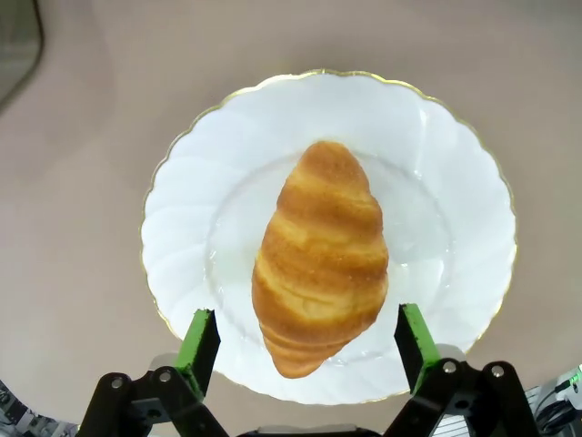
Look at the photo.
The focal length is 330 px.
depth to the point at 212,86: 154 mm.
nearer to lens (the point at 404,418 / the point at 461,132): The point at 404,418.
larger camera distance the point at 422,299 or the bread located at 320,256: The point at 422,299.
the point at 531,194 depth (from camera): 158 mm.
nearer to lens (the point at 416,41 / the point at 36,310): The point at 416,41.
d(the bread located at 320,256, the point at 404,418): 77 mm.
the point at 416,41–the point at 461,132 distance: 50 mm.
